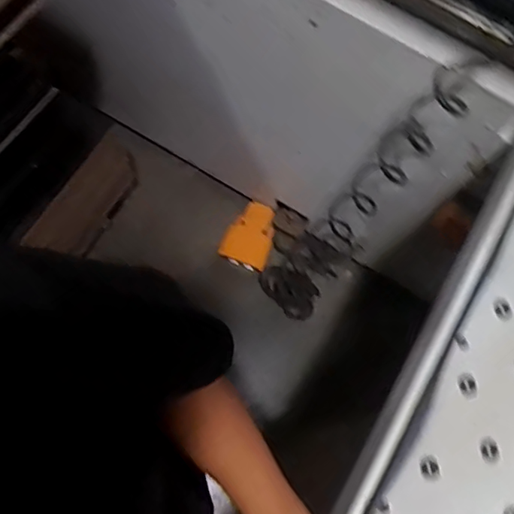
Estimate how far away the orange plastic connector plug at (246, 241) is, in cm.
149.4
